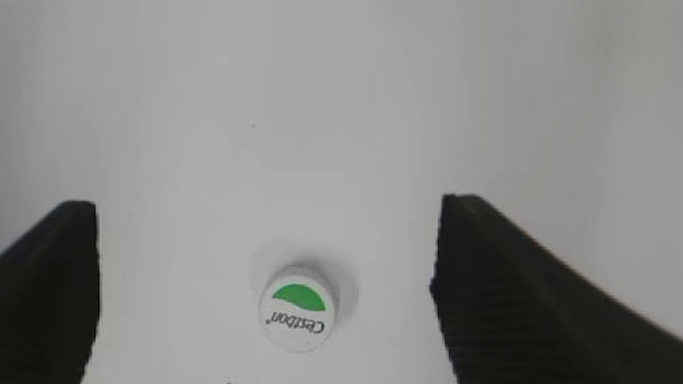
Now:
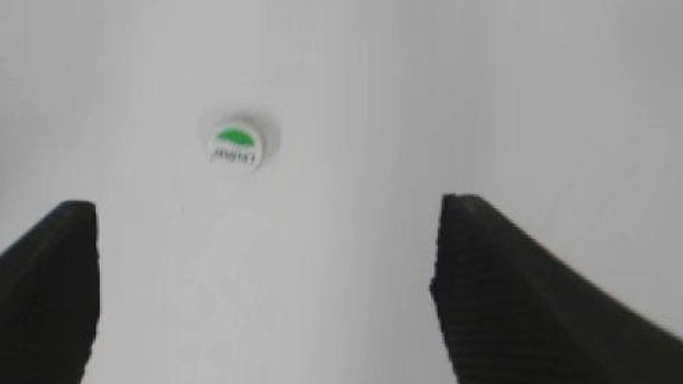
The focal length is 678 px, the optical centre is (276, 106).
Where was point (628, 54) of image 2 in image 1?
out of view
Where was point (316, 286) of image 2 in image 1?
out of view
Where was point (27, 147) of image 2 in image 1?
hidden
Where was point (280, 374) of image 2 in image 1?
out of view
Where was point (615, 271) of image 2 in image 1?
out of view
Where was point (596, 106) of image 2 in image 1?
out of view
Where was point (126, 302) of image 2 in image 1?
out of view
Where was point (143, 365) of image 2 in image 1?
out of view
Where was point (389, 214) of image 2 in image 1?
out of view
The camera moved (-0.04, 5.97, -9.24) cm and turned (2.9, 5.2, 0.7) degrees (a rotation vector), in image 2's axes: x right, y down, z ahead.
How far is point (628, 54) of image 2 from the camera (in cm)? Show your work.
Same point in image 1: out of view, so can't triangulate
Estimated depth ≈ 34.9 cm
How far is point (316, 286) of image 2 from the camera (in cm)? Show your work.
Same point in image 1: out of view, so can't triangulate
Estimated depth ≈ 35.1 cm
